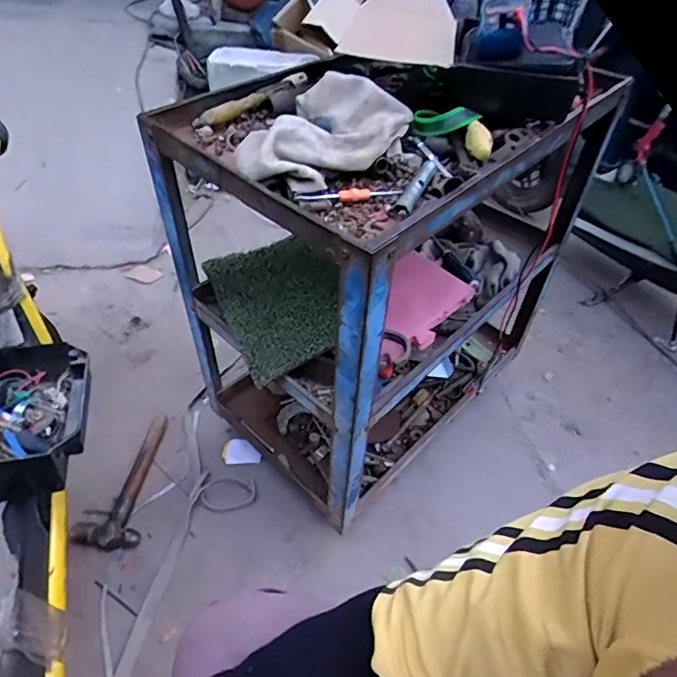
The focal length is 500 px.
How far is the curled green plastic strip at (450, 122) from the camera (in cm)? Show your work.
Endpoints: (412, 124), (481, 118)
Physical size: about 9.4 cm
Size in the image = sqrt((481 - 412)^2 + (124 - 118)^2) = 69 px
Depth = focal length * physical size / size in the image = 500 * 9.4 / 69 = 68.1 cm
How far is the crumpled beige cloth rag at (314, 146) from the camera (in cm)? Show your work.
Endpoints: (252, 182), (376, 84)
Physical size: about 19.0 cm
Size in the image = sqrt((376 - 252)^2 + (182 - 84)^2) = 158 px
Depth = focal length * physical size / size in the image = 500 * 19.0 / 158 = 60.1 cm
